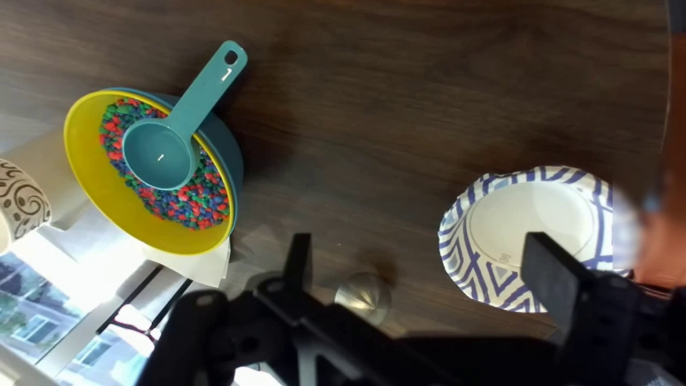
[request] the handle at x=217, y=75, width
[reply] about 23 millimetres
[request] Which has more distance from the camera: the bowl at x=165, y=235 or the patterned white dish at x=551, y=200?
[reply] the bowl
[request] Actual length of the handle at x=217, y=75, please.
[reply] about 84 millimetres
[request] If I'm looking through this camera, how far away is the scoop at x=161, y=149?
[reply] about 333 millimetres
